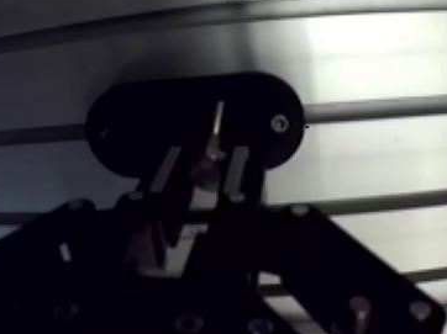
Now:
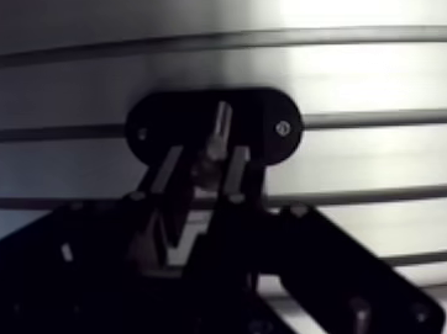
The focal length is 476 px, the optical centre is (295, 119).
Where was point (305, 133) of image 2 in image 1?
[308, 128]
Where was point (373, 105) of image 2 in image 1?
[392, 90]
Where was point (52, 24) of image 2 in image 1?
[3, 7]
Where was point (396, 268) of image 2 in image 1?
[422, 282]
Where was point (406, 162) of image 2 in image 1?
[434, 158]
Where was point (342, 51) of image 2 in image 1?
[352, 23]
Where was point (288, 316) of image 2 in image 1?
out of view
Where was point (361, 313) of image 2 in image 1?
on the gripper
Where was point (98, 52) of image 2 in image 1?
[56, 37]
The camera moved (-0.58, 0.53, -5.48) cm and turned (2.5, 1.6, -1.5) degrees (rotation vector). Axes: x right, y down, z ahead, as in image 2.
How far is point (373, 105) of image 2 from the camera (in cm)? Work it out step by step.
Match in image 1: (392, 90)
Lens distortion: small
With the camera's turn undone = (392, 90) rotated by (-2.5, -1.6, 1.5) degrees = (379, 113)
Disparity in y = 113 − 105 = 8 px, too small to triangulate
Depth by eye ≈ 27.5 cm
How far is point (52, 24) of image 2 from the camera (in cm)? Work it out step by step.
Match in image 1: (3, 7)
Lens distortion: too large to triangulate
Depth by eye ≈ 25.7 cm
